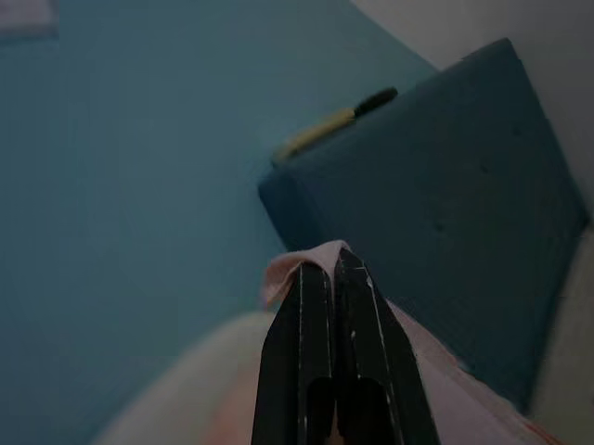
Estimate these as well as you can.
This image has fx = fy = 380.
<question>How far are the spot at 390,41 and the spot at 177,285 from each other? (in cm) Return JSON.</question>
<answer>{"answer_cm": 73.3}</answer>
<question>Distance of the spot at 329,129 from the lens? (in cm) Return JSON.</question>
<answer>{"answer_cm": 68.8}</answer>
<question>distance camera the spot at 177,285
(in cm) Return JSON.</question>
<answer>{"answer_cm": 44.4}</answer>
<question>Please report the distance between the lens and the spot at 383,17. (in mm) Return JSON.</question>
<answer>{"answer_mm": 850}</answer>
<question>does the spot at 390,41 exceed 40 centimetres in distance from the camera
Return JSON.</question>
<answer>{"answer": true}</answer>
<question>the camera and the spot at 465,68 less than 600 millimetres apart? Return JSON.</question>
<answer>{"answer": false}</answer>
